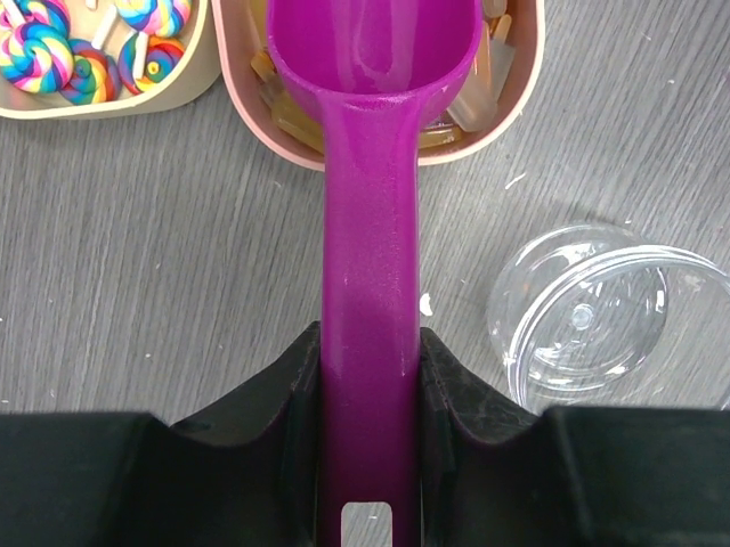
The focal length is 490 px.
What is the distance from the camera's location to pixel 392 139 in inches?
4.51

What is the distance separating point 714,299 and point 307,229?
181mm

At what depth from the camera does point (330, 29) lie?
143 millimetres

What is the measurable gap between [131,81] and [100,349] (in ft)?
0.401

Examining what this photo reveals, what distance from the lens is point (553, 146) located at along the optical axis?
0.199m

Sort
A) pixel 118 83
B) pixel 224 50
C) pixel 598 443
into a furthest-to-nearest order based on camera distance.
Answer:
pixel 118 83, pixel 224 50, pixel 598 443

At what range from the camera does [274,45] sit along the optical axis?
0.124m

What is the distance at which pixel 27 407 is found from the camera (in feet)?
0.795

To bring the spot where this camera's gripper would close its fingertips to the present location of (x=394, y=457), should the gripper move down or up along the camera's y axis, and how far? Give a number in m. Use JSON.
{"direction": "down", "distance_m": 0.020}

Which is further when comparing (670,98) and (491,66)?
(670,98)

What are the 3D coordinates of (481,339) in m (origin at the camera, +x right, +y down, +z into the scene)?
(0.053, 0.030, 0.222)

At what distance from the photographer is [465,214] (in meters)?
0.208

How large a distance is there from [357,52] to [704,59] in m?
0.143

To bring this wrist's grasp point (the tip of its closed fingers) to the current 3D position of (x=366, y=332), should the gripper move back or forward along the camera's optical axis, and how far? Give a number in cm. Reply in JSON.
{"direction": "back", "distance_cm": 4.0}

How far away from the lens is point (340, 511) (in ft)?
0.332

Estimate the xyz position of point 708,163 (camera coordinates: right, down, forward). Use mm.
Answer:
(141, -45, 197)

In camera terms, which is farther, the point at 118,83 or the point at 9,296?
the point at 9,296

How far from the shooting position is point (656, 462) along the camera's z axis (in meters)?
0.032

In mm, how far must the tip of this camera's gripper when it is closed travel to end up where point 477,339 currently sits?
88

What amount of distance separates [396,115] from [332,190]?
23 mm

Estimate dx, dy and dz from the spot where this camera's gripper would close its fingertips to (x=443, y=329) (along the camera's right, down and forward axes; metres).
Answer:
(0.034, 0.007, 0.072)

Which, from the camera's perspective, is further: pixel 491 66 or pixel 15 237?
pixel 15 237

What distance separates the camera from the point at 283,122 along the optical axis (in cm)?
17.3

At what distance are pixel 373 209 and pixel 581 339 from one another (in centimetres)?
14.9

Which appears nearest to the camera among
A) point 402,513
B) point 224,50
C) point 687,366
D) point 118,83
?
point 402,513

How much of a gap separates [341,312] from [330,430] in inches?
1.00

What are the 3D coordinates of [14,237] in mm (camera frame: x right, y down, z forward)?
(-155, -16, 221)
